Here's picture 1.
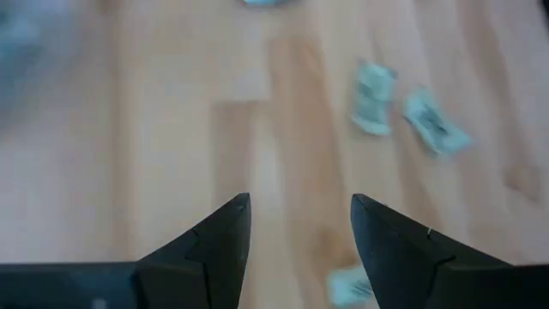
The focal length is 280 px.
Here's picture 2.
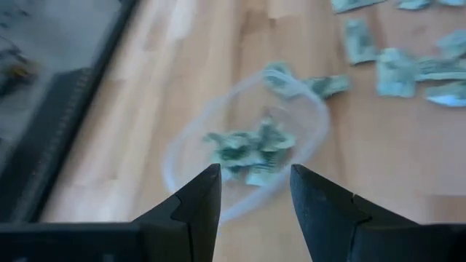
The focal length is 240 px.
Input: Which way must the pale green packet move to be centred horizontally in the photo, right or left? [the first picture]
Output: left
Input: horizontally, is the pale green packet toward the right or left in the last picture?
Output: right
